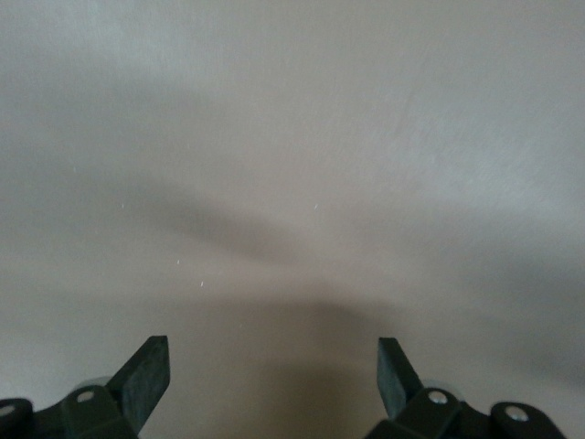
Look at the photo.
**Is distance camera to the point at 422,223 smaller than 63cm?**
yes

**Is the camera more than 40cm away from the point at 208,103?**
no

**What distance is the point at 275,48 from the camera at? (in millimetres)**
The depth is 237mm.

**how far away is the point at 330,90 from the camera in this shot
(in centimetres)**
Estimated at 24.4cm.

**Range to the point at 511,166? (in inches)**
Maybe 10.1in.

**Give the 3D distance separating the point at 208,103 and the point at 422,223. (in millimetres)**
Roughly 179mm in a straight line.

